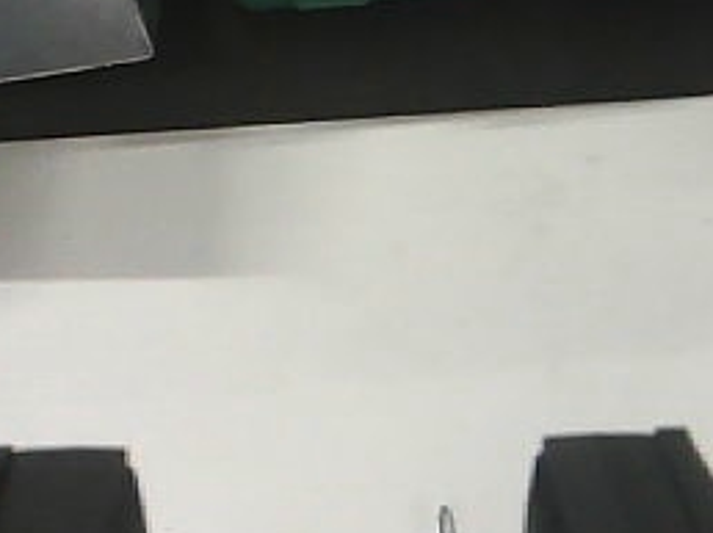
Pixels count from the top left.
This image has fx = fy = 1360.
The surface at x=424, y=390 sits 0.55 m from the camera.
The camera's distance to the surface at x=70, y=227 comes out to 0.62 m.
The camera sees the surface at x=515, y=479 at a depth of 0.52 m.
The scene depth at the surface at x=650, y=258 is 0.60 m.
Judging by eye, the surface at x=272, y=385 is 0.56 m from the camera.
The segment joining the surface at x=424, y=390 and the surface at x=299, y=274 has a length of 0.08 m.
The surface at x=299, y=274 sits 0.60 m from the camera.
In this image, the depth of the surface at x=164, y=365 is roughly 0.57 m.
